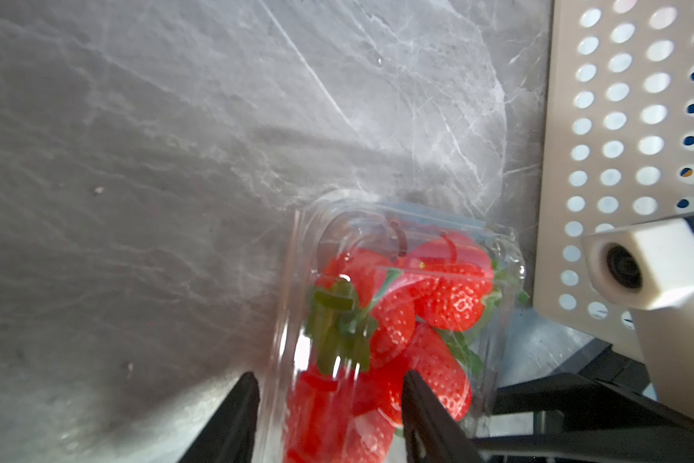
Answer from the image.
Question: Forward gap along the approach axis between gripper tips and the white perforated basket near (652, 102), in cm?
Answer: about 10.2 cm

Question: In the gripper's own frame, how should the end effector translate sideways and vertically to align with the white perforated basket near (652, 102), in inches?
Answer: 6.7 in right, 2.8 in up

